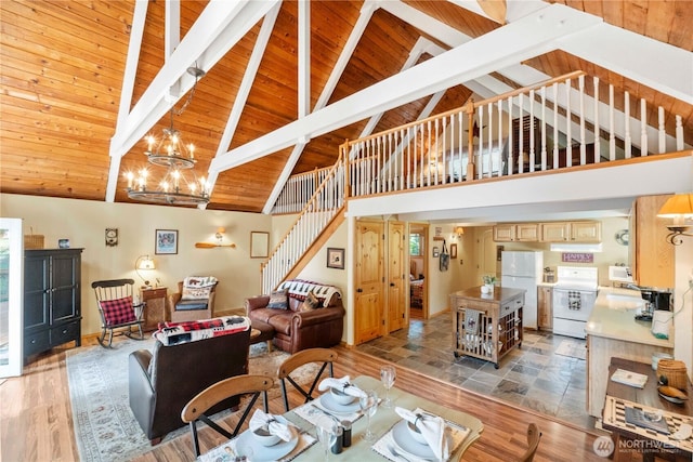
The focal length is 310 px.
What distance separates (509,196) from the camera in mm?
3404

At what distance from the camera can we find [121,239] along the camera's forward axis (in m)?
6.11

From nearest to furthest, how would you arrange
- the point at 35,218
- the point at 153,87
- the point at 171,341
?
the point at 171,341, the point at 153,87, the point at 35,218

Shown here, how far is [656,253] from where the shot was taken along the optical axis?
2500 mm

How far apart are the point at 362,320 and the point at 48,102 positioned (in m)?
5.56

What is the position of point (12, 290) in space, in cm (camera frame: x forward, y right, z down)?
(408, -440, 78)

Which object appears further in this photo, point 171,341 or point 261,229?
point 261,229

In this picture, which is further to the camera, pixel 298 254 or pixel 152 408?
pixel 298 254

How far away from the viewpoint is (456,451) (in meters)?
1.47

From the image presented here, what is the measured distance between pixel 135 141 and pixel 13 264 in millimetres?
2219

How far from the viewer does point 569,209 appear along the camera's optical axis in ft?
11.4

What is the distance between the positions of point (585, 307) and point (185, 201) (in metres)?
6.76

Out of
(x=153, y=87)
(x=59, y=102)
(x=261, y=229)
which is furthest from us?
(x=261, y=229)

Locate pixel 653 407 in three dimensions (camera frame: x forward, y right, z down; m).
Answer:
(1.84, 1.82, 1.05)

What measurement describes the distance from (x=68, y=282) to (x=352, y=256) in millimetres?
4577

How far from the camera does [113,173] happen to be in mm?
5477

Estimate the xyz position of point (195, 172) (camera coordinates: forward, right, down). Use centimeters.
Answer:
(637, -310, -120)

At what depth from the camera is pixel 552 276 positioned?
639 centimetres

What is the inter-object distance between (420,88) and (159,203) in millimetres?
6129

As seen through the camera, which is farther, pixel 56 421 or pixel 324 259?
pixel 324 259

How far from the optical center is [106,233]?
5930mm

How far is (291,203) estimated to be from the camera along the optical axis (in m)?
7.89

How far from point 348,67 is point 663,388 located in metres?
6.62
